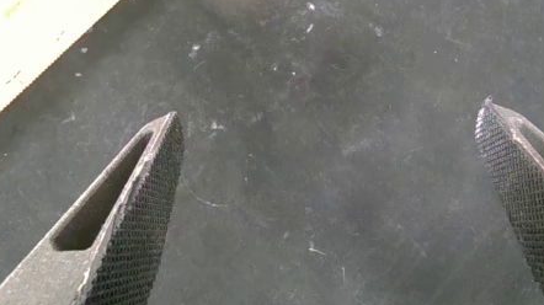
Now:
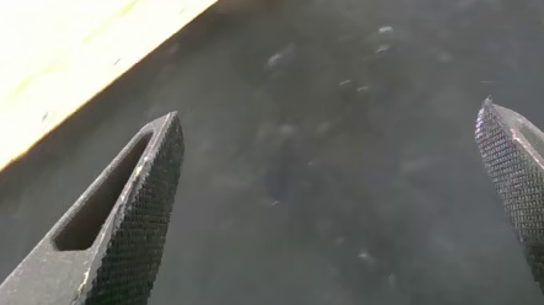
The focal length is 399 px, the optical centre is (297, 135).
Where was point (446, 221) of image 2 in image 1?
[392, 203]
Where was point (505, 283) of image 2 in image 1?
[457, 258]
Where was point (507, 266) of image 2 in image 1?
[458, 240]
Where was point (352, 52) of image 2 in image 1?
[278, 34]
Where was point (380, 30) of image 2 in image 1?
[306, 8]
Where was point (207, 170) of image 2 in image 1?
hidden
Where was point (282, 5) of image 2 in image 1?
out of view
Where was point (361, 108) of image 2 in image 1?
[293, 94]
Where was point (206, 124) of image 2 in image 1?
[128, 130]
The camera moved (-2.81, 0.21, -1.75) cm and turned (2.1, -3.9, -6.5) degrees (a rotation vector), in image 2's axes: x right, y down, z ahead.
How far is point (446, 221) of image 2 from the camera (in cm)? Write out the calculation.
In image 1: (392, 203)
Lens distortion: small
With the camera's turn undone = (392, 203) rotated by (-2.1, 3.9, 6.5) degrees = (413, 232)
Parallax in x = 413 - 446 = -33 px
Pixels from centre = 413 - 297 = 116 px
Depth = (focal length * move right - pixels from centre * move ahead) / parallax = (399 * (-2.81) - 116 * (-1.75)) / (-33) = (-1121.19 - (-203)) / (-33) = -918.19 / (-33) = 27.8 cm
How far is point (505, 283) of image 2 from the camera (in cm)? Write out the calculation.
In image 1: (457, 258)
Lens distortion: small
With the camera's turn undone = (457, 258) rotated by (-2.1, 3.9, 6.5) degrees = (475, 298)
Parallax in x = 475 - 505 = -30 px
Pixels from centre = 475 - 297 = 178 px
Depth = (focal length * move right - pixels from centre * move ahead) / parallax = (399 * (-2.81) - 178 * (-1.75)) / (-30) = (-1121.19 - (-311.5)) / (-30) = -809.69 / (-30) = 27.0 cm
